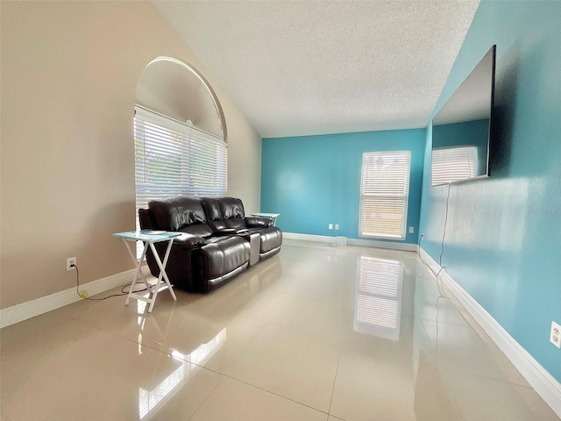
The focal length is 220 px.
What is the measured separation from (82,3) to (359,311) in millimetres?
3682

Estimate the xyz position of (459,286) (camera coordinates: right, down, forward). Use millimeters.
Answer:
(1823, 771, 2268)

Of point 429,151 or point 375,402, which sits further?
point 429,151

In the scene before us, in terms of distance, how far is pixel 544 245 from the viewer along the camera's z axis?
124cm

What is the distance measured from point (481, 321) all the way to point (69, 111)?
153 inches

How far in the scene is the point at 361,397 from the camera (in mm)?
1108

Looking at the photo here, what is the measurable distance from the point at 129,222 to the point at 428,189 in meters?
4.39

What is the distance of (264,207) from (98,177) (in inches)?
144

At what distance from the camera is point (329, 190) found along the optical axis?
492cm

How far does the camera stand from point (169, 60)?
2990 mm

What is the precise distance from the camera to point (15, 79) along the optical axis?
1.64 m

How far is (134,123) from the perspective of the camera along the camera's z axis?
2.58 metres

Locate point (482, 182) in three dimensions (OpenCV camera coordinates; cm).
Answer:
(179, -24, 197)

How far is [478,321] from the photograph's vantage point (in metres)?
1.84

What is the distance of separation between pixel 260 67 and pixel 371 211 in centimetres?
332

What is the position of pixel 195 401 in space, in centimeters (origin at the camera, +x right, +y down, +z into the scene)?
(-41, 92, 107)

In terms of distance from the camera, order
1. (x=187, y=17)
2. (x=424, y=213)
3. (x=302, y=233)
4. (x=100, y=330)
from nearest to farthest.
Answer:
(x=100, y=330), (x=187, y=17), (x=424, y=213), (x=302, y=233)

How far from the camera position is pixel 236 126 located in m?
4.36

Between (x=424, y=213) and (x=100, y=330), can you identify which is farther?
(x=424, y=213)

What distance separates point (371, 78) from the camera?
320 centimetres

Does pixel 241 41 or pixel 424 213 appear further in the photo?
pixel 424 213

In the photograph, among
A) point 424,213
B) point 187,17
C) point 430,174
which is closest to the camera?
point 187,17

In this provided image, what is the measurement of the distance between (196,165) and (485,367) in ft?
12.6
